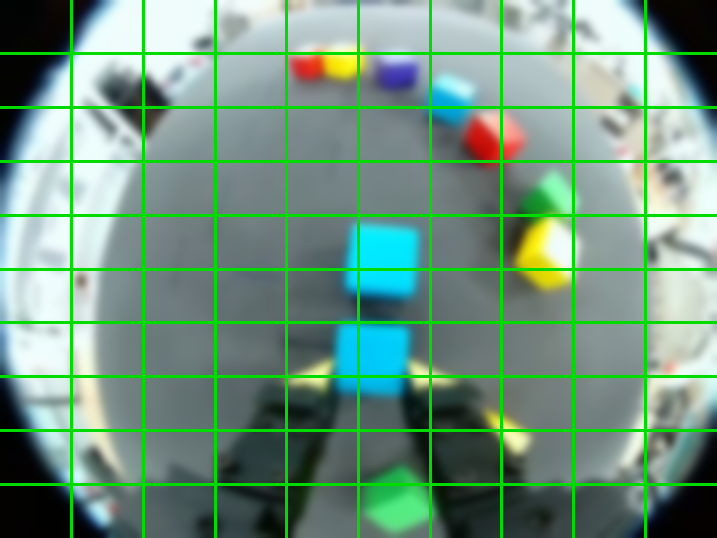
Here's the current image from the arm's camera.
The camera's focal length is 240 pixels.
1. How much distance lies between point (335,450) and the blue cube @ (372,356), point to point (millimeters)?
77 millimetres.
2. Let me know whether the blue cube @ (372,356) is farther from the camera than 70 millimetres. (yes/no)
Yes.
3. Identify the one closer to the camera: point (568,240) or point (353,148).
Point (568,240).
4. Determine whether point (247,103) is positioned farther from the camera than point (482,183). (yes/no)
Yes.
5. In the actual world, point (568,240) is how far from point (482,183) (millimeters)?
73 millimetres.
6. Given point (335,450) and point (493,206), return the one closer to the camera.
Point (335,450).
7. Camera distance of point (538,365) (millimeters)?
119 millimetres.
